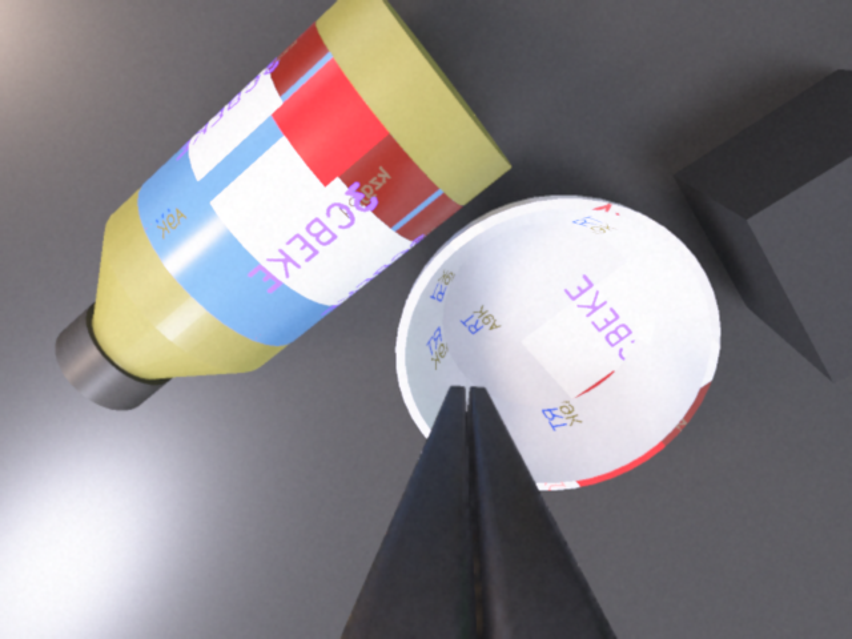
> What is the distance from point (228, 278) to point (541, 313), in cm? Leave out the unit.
9.8
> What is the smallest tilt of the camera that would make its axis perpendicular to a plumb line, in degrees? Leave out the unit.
67
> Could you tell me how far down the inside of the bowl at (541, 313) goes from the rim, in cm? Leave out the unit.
2.7
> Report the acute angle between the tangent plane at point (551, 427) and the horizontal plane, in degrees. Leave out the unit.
58
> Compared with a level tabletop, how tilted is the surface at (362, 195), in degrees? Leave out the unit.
14
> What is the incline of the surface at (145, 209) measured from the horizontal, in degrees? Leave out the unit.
53
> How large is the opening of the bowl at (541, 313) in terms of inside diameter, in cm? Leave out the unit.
8.3
